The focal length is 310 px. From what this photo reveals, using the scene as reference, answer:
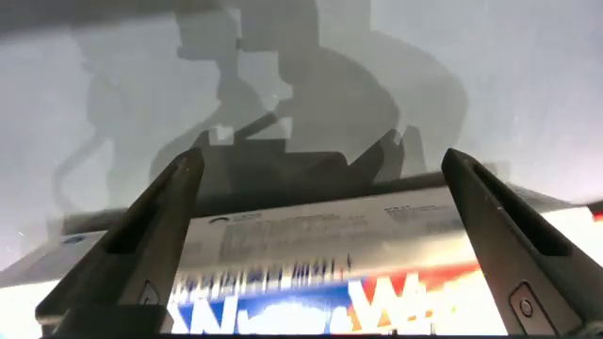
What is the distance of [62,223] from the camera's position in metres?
0.153

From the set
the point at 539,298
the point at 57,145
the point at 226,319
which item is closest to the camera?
the point at 539,298

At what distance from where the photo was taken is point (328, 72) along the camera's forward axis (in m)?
0.152

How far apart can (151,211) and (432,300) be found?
0.108m

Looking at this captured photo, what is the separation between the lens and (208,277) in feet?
0.371

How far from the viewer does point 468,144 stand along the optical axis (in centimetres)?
16.3

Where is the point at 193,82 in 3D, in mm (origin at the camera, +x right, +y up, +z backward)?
(-53, 45, -149)

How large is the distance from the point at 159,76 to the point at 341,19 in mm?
92

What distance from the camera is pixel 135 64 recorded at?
14.4 cm

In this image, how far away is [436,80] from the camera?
15.3 centimetres

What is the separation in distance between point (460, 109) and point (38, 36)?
20.6 centimetres

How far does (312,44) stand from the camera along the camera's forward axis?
0.148 m

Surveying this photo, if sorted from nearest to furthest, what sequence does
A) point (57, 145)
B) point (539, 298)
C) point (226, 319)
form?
point (539, 298) → point (226, 319) → point (57, 145)

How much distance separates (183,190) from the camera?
10.6cm

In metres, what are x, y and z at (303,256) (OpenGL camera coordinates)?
(0.001, -0.031, -0.117)

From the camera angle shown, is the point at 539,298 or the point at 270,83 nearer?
the point at 539,298

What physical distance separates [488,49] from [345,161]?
0.288ft

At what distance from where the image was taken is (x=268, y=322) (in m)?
0.116

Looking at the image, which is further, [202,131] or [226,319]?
[202,131]

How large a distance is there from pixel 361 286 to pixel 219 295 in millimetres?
53

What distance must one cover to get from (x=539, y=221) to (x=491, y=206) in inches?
0.48

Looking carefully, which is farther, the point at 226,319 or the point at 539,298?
the point at 226,319

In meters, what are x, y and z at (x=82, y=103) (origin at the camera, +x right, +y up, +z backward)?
(-0.105, 0.035, -0.145)
